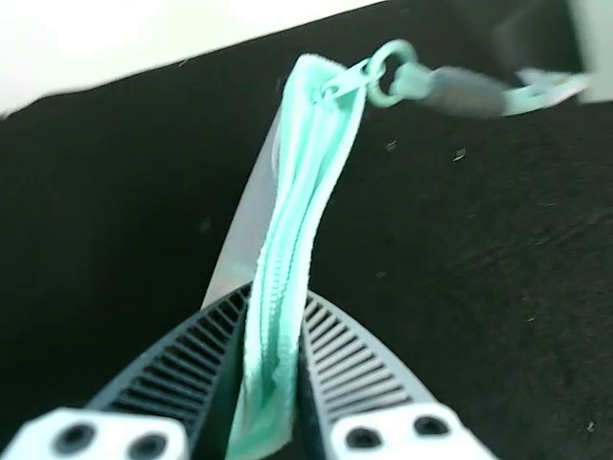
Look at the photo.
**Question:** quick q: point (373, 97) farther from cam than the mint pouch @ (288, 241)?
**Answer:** yes

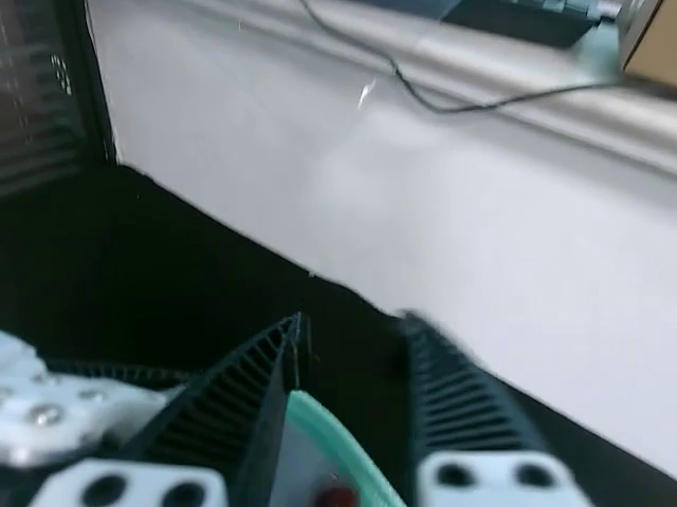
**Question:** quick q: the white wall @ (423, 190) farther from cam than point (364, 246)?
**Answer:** no

